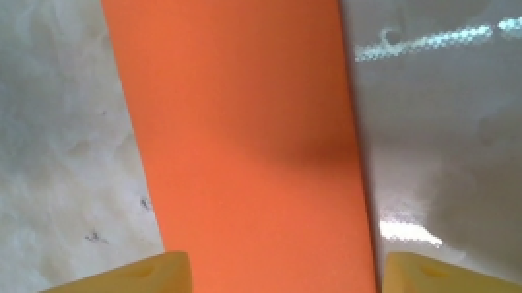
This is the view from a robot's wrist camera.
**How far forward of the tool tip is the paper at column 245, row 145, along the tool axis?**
4.0 cm

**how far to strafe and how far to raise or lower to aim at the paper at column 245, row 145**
Left by 1.3 cm and up by 1.1 cm

